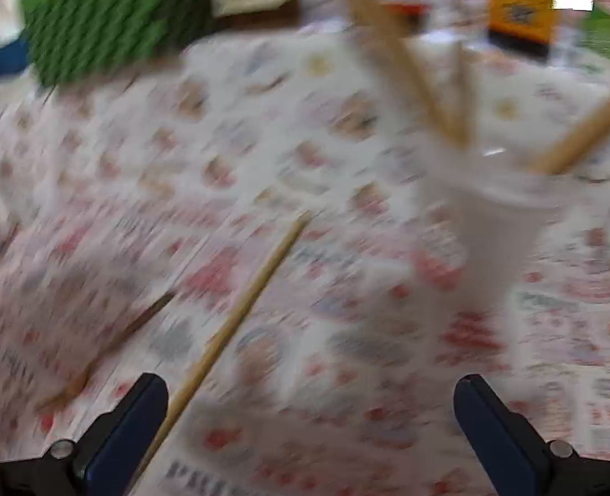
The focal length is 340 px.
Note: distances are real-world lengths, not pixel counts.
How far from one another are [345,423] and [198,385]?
0.080 metres

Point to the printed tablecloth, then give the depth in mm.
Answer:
(370, 458), 131 mm

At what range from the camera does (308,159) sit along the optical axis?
0.259 meters

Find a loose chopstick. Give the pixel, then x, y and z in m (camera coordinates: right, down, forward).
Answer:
(240, 317), at (-0.039, 0.042, 0.200)

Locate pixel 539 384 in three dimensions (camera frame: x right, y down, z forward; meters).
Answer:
(0.135, 0.075, 0.148)

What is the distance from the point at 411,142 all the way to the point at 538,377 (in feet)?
0.586

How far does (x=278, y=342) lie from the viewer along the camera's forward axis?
0.185m

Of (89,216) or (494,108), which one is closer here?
(494,108)

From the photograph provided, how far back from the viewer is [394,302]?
0.669 feet

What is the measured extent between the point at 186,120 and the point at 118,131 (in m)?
0.082

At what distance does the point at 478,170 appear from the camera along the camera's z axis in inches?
5.36

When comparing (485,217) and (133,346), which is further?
(133,346)

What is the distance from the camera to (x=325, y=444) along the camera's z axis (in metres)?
0.138

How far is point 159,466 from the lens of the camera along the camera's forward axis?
12.7 cm

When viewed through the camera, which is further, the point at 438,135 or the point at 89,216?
the point at 89,216

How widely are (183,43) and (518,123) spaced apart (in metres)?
0.248

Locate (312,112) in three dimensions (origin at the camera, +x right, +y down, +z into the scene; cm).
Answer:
(0.5, -9.9, 23.3)

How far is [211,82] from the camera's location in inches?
9.13

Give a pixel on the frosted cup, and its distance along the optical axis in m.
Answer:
(491, 237), 0.153 m

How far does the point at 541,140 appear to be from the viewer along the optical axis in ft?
0.615
